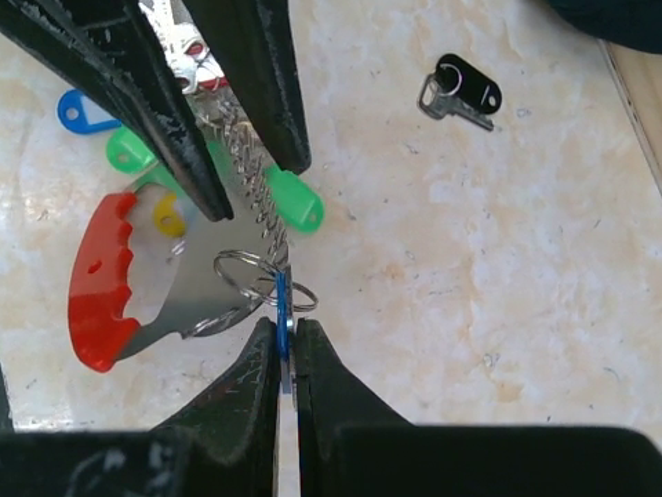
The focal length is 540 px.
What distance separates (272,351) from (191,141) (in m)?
0.05

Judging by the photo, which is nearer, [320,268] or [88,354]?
[88,354]

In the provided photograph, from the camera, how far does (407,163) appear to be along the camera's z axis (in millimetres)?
314

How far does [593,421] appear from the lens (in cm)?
36.9

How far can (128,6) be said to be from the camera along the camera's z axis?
9.2 cm

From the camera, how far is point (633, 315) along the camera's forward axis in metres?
0.38

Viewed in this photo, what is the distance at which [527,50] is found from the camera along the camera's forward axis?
339 mm

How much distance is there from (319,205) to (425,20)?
5.09 inches

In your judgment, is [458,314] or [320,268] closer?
[320,268]

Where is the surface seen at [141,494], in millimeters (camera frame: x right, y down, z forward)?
(-11, 14, 31)

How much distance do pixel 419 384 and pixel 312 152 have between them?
0.491 feet

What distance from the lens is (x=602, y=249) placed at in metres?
0.36

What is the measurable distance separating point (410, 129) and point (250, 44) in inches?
8.39

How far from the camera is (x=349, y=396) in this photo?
89mm

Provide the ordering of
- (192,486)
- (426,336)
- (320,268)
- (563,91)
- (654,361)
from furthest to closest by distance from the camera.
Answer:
(654,361) → (563,91) → (426,336) → (320,268) → (192,486)

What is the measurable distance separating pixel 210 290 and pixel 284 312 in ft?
0.14

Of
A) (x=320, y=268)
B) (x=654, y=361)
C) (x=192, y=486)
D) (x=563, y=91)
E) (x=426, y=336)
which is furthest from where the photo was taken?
(x=654, y=361)

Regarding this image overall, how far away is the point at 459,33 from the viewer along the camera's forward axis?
0.32 meters

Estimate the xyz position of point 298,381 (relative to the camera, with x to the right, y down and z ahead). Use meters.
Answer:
(-0.006, 0.024, 0.099)

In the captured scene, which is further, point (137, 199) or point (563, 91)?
point (563, 91)

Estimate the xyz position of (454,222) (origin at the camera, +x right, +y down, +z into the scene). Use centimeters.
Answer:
(7.3, -1.5, 32.6)

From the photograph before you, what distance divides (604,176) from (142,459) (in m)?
0.39

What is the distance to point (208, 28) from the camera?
0.415ft
